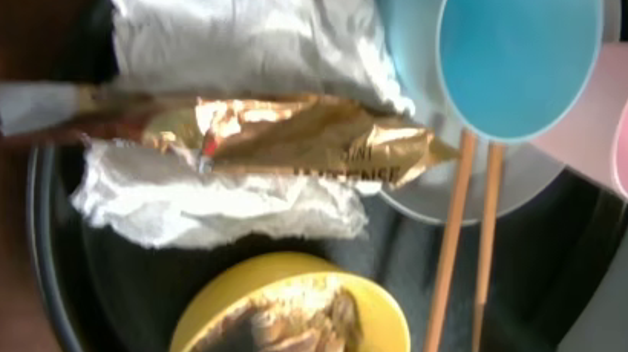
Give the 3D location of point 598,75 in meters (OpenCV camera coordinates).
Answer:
(0.126, -0.044, 0.205)

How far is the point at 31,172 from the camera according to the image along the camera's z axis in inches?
7.67

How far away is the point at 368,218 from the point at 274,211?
0.069 m

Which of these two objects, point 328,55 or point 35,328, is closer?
point 328,55

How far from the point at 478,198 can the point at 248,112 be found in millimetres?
162

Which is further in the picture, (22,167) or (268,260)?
(268,260)

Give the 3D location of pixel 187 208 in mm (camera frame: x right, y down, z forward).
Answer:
(-50, 13, 207)

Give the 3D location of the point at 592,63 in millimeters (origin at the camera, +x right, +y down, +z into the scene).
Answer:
(107, -43, 178)

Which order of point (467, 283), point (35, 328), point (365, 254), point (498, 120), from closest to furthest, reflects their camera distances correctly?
1. point (498, 120)
2. point (35, 328)
3. point (365, 254)
4. point (467, 283)

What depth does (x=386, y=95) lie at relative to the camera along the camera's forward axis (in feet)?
0.649

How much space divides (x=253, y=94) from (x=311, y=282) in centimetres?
10.8

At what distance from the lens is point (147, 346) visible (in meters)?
0.249

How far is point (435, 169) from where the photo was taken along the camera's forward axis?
0.277 meters

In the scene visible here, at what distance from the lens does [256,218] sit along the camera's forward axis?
224 mm

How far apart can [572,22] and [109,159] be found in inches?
7.12

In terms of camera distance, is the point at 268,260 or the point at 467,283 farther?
the point at 467,283

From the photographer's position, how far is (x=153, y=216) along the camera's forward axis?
20.5 centimetres

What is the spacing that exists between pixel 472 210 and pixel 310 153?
0.467 ft

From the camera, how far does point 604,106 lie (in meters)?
0.201

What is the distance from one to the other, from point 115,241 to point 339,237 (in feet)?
0.354

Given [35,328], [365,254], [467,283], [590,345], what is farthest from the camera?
[590,345]

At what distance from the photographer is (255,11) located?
19.5 cm

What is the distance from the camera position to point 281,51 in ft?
0.660
